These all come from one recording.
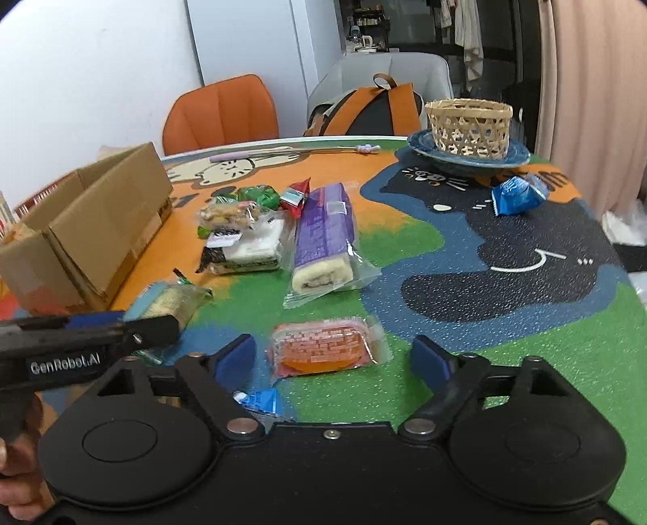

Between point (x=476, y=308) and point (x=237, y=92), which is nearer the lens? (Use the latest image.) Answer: point (x=476, y=308)
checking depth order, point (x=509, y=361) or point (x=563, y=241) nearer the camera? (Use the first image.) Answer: point (x=509, y=361)
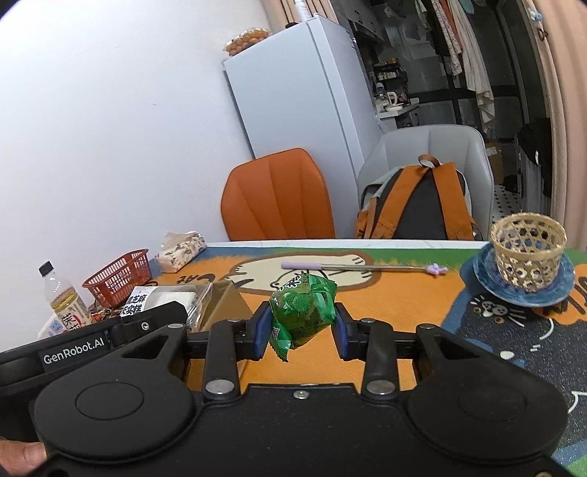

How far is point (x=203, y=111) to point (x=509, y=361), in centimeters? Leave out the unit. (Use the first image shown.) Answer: 127.5
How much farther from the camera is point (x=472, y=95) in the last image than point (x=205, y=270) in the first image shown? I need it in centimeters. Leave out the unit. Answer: 196.0
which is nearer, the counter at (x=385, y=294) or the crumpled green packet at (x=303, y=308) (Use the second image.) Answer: crumpled green packet
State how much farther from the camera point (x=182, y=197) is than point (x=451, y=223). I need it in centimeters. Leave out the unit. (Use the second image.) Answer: 40.5
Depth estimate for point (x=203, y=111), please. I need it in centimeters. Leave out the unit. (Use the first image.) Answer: 102.8
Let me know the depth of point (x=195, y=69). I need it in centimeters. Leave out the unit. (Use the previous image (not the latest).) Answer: 105.6
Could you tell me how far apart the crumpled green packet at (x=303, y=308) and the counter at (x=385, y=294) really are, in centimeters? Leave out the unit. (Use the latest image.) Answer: 30.2
